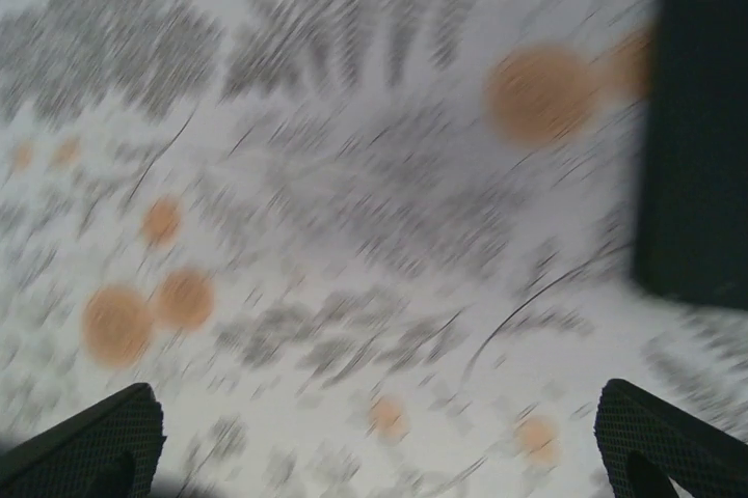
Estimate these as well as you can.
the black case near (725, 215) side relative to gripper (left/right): right
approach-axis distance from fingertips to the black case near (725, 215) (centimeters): 7.6
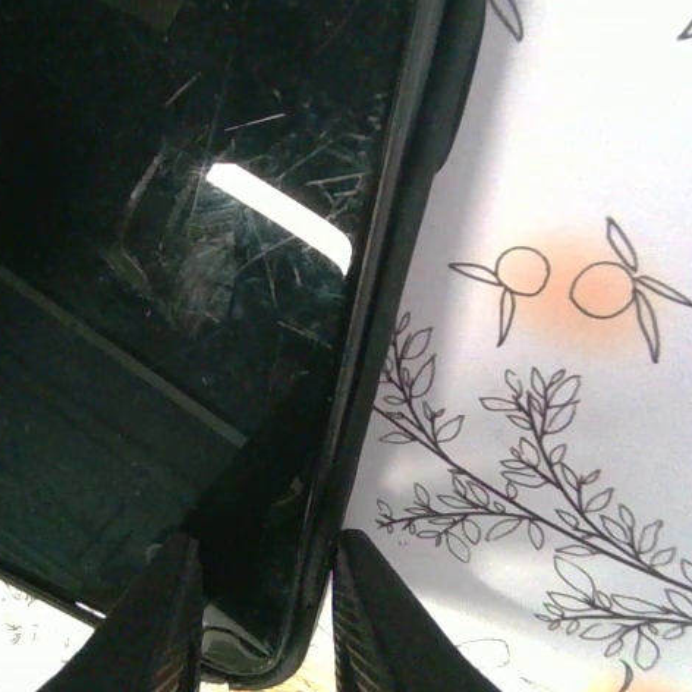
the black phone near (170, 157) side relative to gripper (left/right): left
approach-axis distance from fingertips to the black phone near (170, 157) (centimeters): 0.9
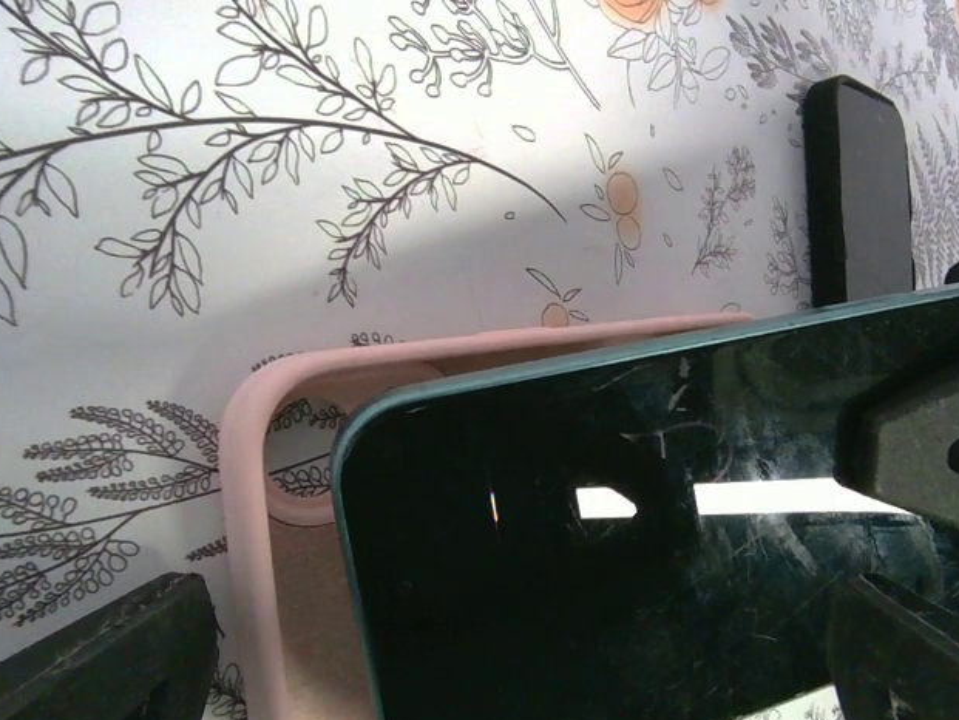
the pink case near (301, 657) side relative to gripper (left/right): left
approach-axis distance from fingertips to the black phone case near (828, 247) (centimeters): 16.6
